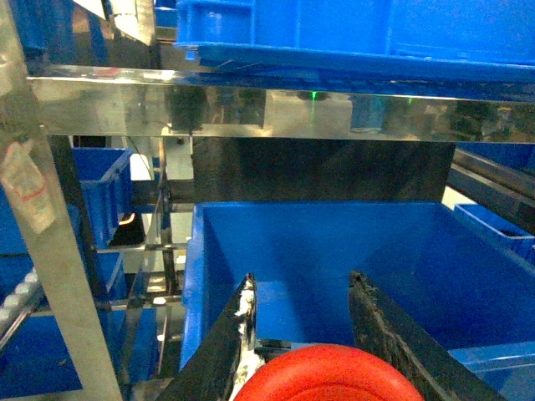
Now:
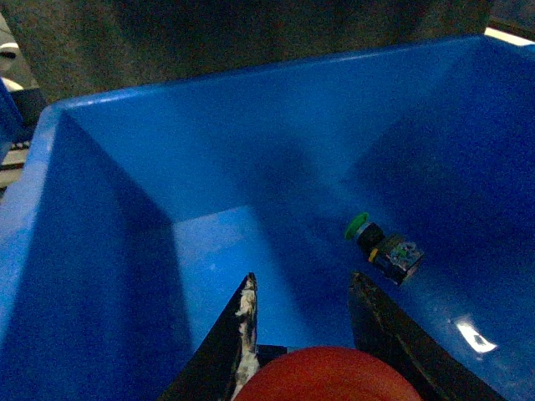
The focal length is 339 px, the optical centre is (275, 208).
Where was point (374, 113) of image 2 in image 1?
[370, 237]
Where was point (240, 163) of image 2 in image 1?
[283, 253]
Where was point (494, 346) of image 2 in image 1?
hidden
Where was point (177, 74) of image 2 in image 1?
[261, 199]
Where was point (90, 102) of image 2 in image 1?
[215, 205]
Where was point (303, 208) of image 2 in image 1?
[317, 289]
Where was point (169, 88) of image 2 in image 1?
[257, 205]
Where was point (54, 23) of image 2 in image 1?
[213, 169]
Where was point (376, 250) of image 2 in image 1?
hidden
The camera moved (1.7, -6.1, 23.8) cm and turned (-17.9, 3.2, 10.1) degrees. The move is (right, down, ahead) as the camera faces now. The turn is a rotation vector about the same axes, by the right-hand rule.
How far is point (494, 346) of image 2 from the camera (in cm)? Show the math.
Match in image 1: hidden, so can't triangulate
Estimated depth: about 29.3 cm
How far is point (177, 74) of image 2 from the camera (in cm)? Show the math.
Match in image 1: (261, 199)
Lens distortion: small
Corrected for the turn = (261, 199) rotated by (17.9, -3.2, -10.1) degrees = (229, 93)
Disparity in x = 229 - 177 = 52 px
Pixels from centre = 229 - 275 = -46 px
Depth = (focal length * move right - pixels from centre * move ahead) / disparity = (339 * 1.7 - (-46) * 23.8) / 52 = (576.3 - (-1094.8)) / 52 = 1671.1 / 52 = 32.1 cm
